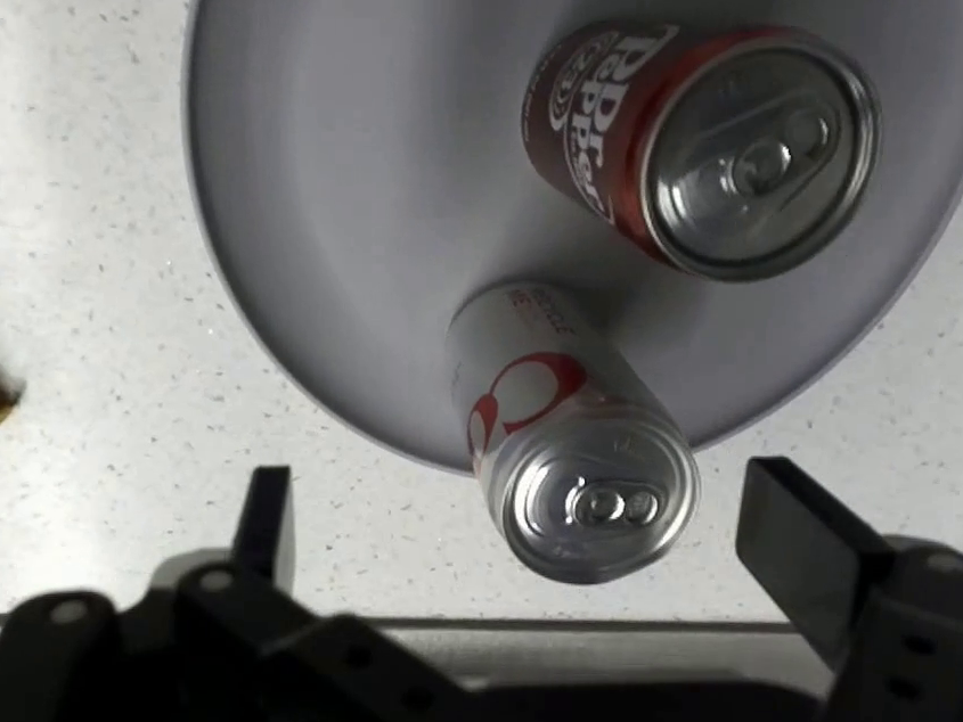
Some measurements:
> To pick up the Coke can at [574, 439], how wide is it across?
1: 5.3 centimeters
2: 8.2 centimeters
1
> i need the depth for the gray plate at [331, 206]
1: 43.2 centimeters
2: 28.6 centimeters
2
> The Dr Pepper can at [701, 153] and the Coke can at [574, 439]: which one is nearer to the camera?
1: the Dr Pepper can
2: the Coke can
1
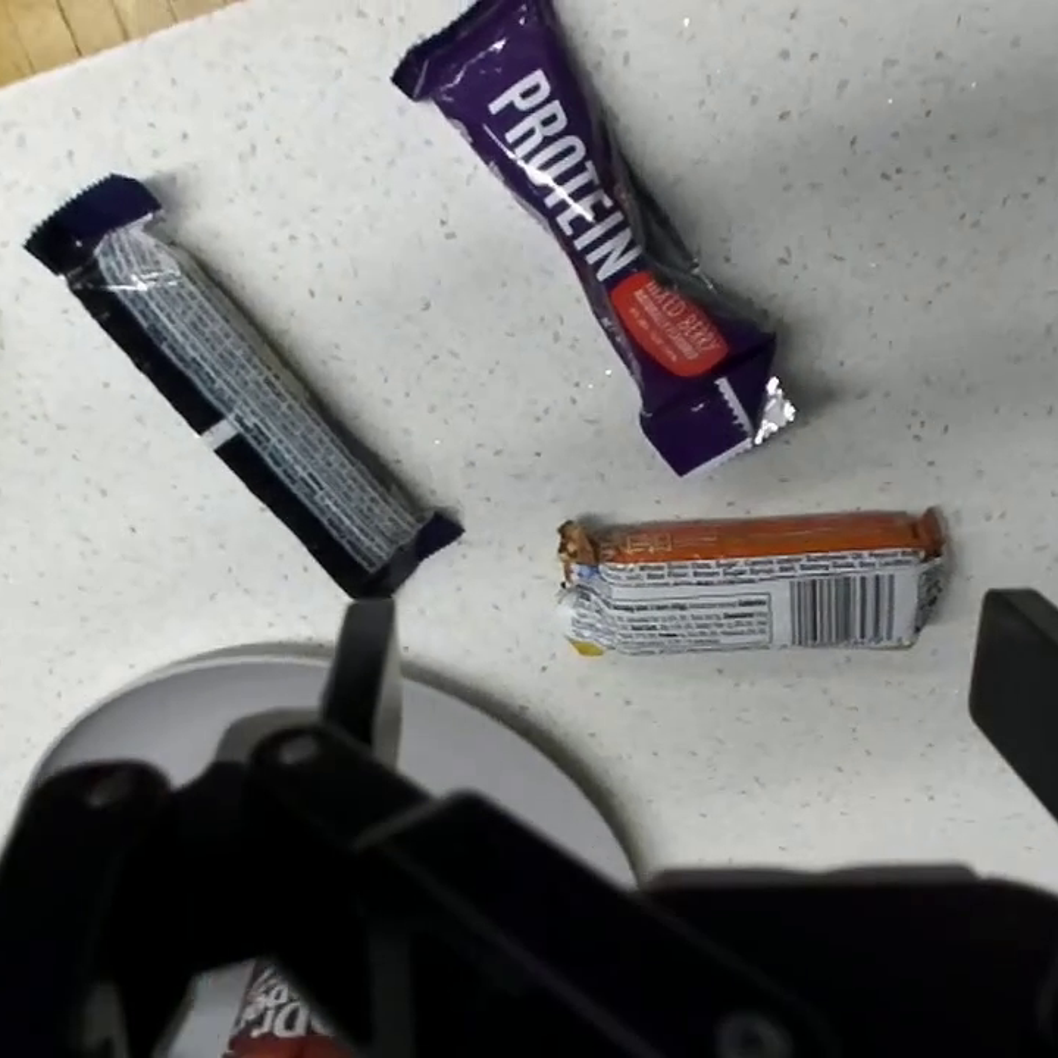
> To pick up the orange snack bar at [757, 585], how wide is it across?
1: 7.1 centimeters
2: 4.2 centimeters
2
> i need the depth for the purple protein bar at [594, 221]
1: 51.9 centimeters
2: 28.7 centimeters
2
